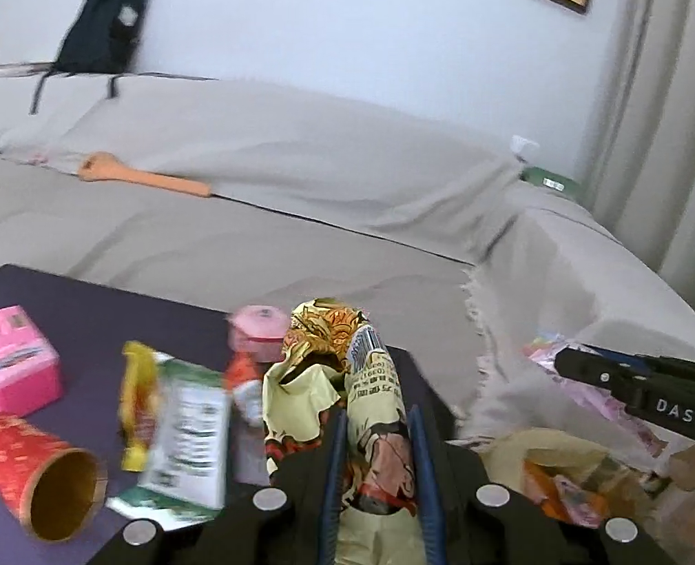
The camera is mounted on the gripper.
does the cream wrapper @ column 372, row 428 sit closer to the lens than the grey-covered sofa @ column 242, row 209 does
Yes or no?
yes

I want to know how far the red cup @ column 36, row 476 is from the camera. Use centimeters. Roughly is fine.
17 cm

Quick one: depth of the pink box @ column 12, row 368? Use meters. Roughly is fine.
0.26 m

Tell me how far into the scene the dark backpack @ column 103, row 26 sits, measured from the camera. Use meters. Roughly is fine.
0.97 m

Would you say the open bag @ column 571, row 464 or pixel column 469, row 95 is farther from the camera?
pixel column 469, row 95

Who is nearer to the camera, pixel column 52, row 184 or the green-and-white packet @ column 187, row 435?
the green-and-white packet @ column 187, row 435

